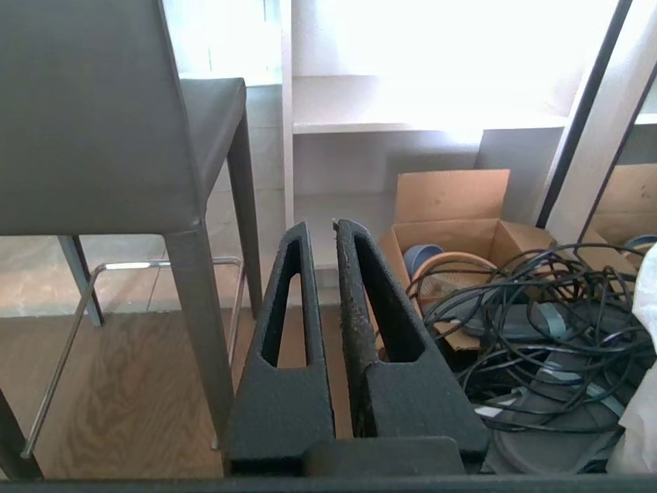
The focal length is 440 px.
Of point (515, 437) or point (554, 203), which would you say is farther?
point (554, 203)

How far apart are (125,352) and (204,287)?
0.592m

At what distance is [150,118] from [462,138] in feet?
3.277

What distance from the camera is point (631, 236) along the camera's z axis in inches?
38.37

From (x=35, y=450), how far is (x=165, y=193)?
68.2 cm

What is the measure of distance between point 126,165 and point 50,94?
0.245ft

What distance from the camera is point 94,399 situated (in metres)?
0.834

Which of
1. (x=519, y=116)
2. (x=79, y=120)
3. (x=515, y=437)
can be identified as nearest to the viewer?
(x=79, y=120)

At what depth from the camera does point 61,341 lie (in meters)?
0.940

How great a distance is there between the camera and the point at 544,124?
2.864 feet

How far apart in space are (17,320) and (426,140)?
1109mm

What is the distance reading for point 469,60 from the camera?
107.6cm

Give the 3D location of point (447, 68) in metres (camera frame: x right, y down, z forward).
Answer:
(0.284, -0.425, 1.078)

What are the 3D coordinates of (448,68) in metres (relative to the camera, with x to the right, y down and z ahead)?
(0.286, -0.425, 1.079)

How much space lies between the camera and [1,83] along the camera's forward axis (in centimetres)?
31.4

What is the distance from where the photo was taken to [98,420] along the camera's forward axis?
803 millimetres

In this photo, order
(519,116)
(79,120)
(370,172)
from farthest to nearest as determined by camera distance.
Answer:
(370,172) → (519,116) → (79,120)

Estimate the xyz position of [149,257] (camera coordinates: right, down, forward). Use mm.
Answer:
(-497, 30, 1187)

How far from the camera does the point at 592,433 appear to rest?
1.545 feet

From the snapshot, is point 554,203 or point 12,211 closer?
point 12,211

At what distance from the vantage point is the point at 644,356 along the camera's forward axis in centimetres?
52.0

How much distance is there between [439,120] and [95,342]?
2.821 ft

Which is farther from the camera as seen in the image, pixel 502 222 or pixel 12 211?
pixel 502 222
